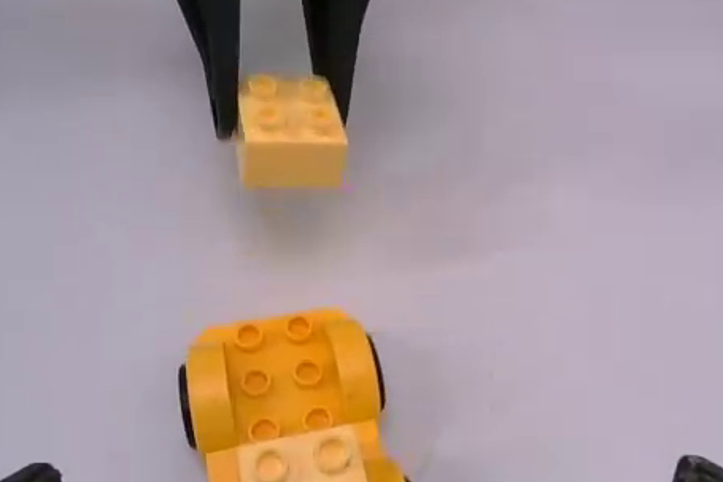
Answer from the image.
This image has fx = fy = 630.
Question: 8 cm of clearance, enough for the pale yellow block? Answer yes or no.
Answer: Yes.

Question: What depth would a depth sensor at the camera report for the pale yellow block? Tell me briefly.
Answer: Around 19.1 cm.

